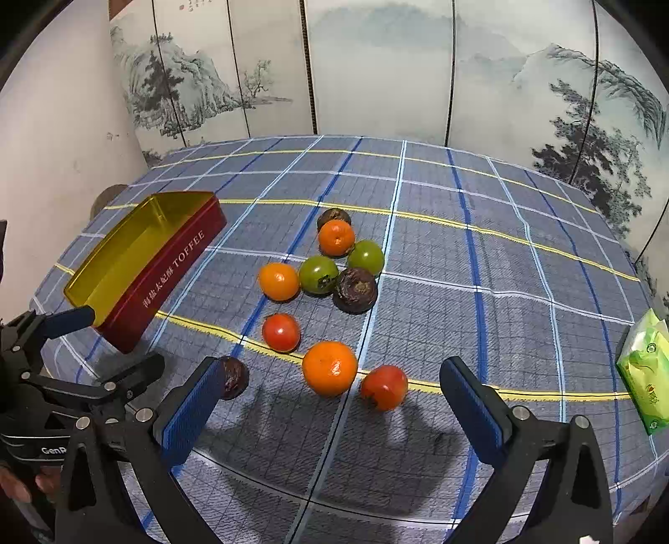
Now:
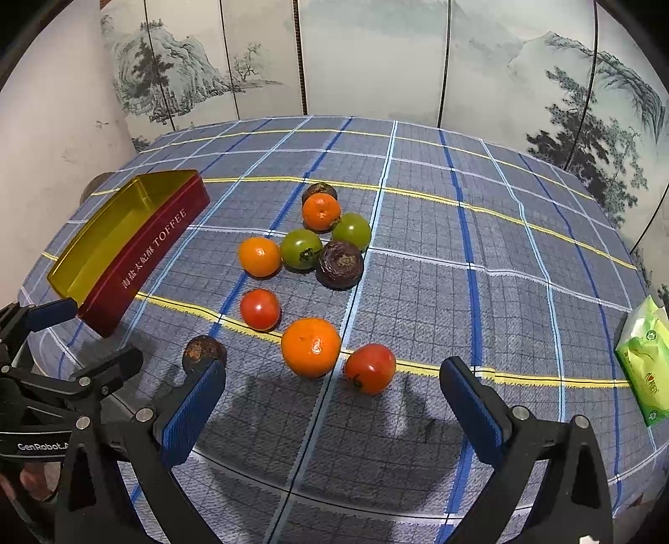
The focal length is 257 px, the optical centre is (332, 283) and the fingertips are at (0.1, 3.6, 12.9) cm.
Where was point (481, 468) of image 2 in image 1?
[484, 477]
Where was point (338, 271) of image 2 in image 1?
[354, 297]
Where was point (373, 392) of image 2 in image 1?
[386, 409]
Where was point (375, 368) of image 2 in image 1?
[389, 387]
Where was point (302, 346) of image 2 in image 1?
[322, 368]
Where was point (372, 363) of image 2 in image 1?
[386, 382]
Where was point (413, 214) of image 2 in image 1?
[423, 239]
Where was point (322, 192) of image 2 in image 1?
[337, 218]
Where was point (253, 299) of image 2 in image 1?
[274, 323]
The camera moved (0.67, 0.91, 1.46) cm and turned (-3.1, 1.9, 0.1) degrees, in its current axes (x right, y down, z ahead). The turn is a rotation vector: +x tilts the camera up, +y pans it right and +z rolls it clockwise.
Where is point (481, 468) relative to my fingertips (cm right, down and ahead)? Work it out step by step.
In image 1: (484, 477)
Lens distortion: too large to triangulate
Depth by eye ≈ 11.8 cm
Right of the camera ≈ 10.0 cm
Down from the camera ≈ 12.5 cm
Offset = (right, down, depth) − fingertips = (10.0, 12.5, 11.8) − (0.1, 3.6, 12.9) = (9.9, 8.9, -1.1) cm
Is that point where the fingertips would close? no
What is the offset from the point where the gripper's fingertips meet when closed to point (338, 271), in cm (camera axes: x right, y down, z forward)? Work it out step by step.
In image 1: (354, 297)
Lens distortion: small
Without the rotation = (354, 297) rotated by (3.1, -1.9, -0.1) degrees = (345, 283)
Shift in y = 283 − 271 = 12 px
Pixels from centre = 283 − 283 = 0 px
Depth = (focal length × move down − pixels from centre × move ahead) ÷ shift = (257 × 0.91 − 0 × 1.46) ÷ 12 = (233.87 − 0) ÷ 12 = 233.87 ÷ 12 = 19.5 cm
Right of the camera = (x − centre x) × depth ÷ focal length = (338 − 332) × 19.5 ÷ 257 = 0.5 cm
Down from the camera = (y − centre y) × depth ÷ focal length = (271 − 283) × 19.5 ÷ 257 = -0.9 cm
Offset = (right, down, depth) − fingertips = (0.5, -0.9, 19.5) − (0.1, 3.6, 12.9) = (0.4, -4.5, 6.6) cm
Is that point where the fingertips would close? no
